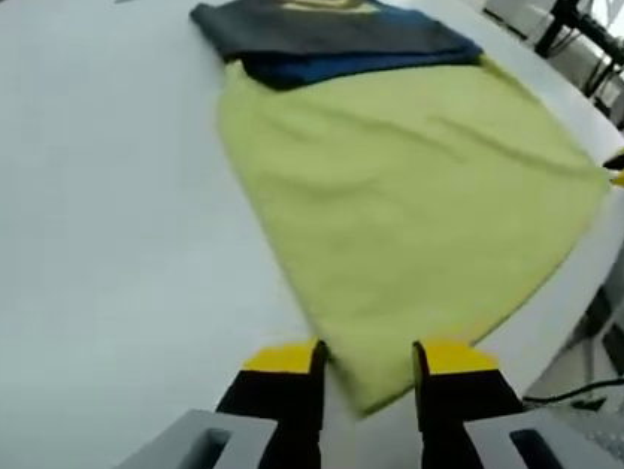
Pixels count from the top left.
Input: I need to know which of the spot at (527, 308) and the spot at (412, 460) is farther from the camera. Tell me briefly.
Output: The spot at (527, 308) is the more distant one.
Input: I need to know which of the spot at (164, 217) and the spot at (578, 112) is farther from the camera. Tell me briefly.
Output: The spot at (578, 112) is the more distant one.
Input: I need to know which of the spot at (396, 250) and the spot at (205, 24) is farther from the camera. Tell me briefly.
Output: The spot at (205, 24) is the more distant one.
Input: Range to the spot at (445, 300) (centimeters)? Tell me briefly.
Output: Estimated at 15 cm.
Input: Please determine how far apart the spot at (578, 112) and the spot at (412, 460) are. I need it in centimeters. Tell me briefly.
Output: That's roughly 49 cm.
Input: In the actual world, the spot at (164, 217) is how far from the spot at (527, 308) (centimeters)? Tell me briefly.
Output: About 21 cm apart.
